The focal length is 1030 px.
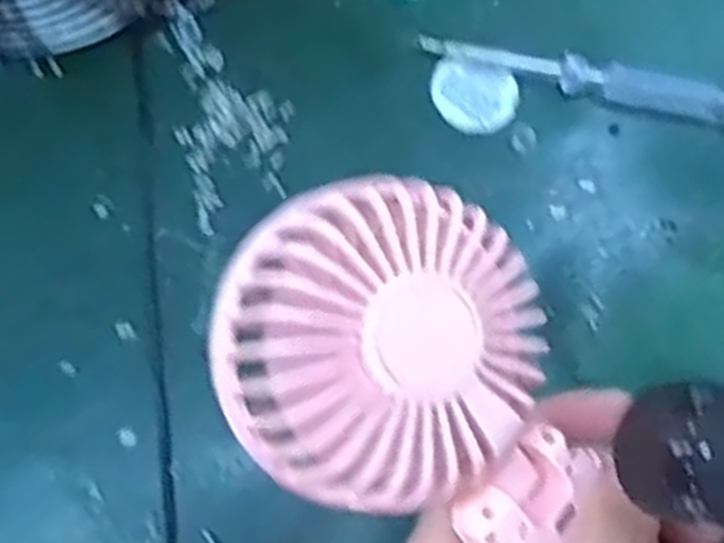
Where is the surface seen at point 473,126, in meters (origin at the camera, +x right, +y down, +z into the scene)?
(0.045, -0.058, 0.412)

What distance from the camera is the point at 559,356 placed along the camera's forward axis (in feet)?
1.271

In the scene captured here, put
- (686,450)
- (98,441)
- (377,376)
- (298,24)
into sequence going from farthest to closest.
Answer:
(298,24) > (98,441) > (377,376) > (686,450)

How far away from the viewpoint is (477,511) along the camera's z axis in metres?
0.285

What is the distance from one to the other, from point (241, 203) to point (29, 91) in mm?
103

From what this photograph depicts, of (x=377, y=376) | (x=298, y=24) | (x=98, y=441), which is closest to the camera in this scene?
(x=377, y=376)

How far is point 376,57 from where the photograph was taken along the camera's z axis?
423 millimetres

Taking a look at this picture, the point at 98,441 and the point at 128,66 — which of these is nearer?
the point at 98,441

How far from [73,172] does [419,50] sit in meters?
0.147

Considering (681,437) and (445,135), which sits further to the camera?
(445,135)

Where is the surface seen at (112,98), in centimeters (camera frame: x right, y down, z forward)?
(-10.1, -7.1, 43.0)

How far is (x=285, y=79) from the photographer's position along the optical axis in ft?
1.390

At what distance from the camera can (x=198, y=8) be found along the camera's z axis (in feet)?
1.427

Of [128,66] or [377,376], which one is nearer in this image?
[377,376]

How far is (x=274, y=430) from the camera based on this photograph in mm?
265

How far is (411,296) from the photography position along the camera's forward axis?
266mm

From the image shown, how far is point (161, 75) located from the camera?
16.89 inches

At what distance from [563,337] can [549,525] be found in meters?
0.115

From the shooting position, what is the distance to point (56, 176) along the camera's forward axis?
42.2 centimetres

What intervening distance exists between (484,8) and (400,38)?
0.122 feet

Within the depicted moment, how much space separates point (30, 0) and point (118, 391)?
150mm

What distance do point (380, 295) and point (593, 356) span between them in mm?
151

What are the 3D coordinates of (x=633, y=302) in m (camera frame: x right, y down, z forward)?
(0.104, 0.012, 0.389)
